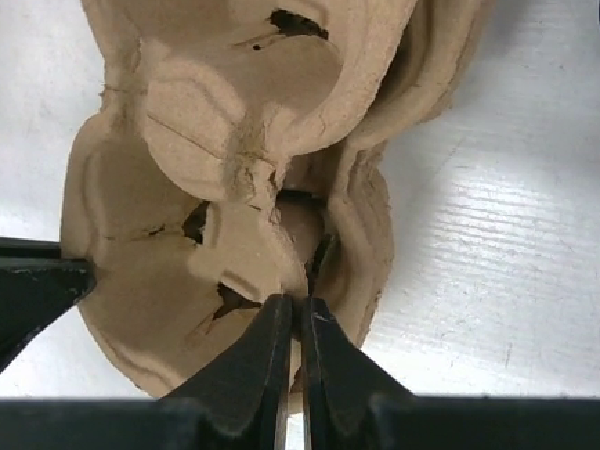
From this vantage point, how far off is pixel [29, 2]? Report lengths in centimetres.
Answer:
Pixel [29, 2] sits 27.4 cm from the camera.
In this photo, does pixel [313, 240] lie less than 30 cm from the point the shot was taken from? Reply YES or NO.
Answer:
YES
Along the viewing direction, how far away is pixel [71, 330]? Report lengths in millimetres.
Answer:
Pixel [71, 330] is at a depth of 353 mm.
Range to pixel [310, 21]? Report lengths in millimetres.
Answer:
Pixel [310, 21] has a depth from the camera of 178 mm.
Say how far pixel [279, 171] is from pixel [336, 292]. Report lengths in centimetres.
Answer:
From pixel [279, 171] to pixel [336, 292] it is 4.5 cm.
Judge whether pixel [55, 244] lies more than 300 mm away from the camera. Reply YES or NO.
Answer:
NO
